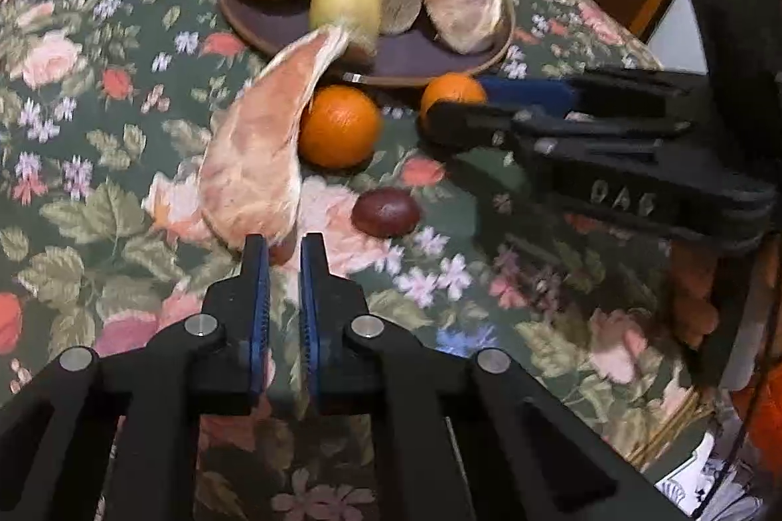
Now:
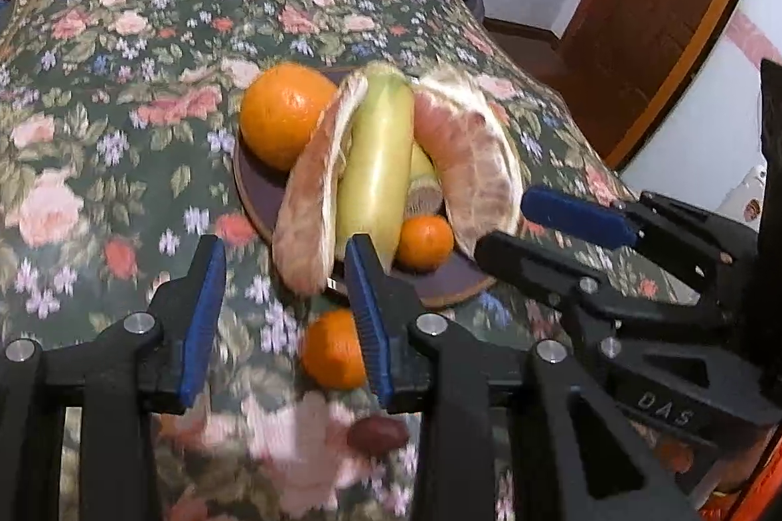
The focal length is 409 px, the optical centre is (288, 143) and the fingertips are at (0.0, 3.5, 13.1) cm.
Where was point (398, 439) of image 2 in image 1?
[410, 218]
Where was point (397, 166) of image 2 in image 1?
out of view
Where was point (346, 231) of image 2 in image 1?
[323, 15]
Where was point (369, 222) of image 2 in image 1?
[346, 4]
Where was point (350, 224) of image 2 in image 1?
[327, 8]
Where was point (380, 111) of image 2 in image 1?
out of view
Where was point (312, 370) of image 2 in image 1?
[306, 145]
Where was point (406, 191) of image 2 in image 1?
out of view
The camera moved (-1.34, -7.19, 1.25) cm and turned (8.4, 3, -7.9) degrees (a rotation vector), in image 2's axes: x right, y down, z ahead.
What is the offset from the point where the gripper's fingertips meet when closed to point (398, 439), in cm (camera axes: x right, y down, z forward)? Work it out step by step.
Same point in image 1: (410, 218)
Lens distortion: too large to triangulate
Depth by eye ~ 13.5 cm
Right of the camera ~ 4.7 cm
Down from the camera ~ 12.6 cm
Offset = (right, down, depth) - fingertips = (4.7, 12.6, 13.5) - (0.0, 3.5, 13.1) = (4.7, 9.1, 0.4) cm
If I closed now, would that point be between the fingertips? no
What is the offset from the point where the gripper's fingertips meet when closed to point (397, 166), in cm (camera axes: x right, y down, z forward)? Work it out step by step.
Same point in image 1: out of view, so can't triangulate
Depth by eye ~ 20.3 cm
Right of the camera ~ 5.6 cm
Down from the camera ~ 1.2 cm
Offset = (right, down, depth) - fingertips = (5.6, 1.2, 20.3) - (0.0, 3.5, 13.1) = (5.6, -2.3, 7.2) cm
If I closed now, would that point be between the fingertips? no
